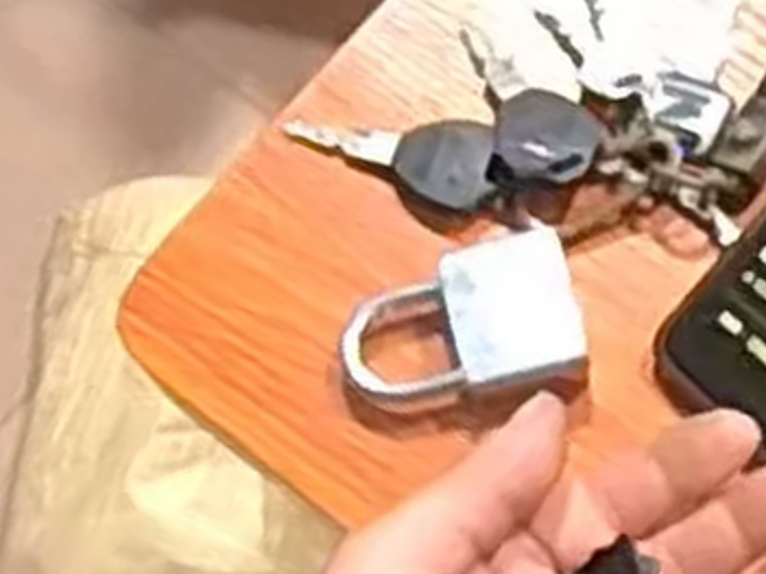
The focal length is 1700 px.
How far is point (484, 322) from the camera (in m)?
0.43
